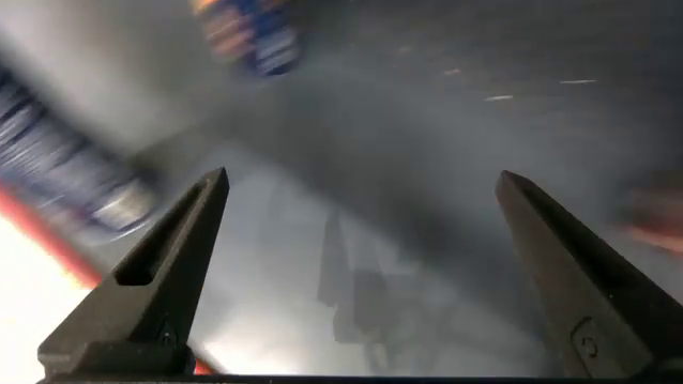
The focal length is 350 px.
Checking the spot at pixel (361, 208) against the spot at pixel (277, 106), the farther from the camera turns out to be the spot at pixel (277, 106).
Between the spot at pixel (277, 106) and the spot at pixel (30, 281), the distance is 10.1 inches.
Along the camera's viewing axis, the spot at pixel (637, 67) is 11.4 inches out.
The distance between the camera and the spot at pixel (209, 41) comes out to 15.1 inches.
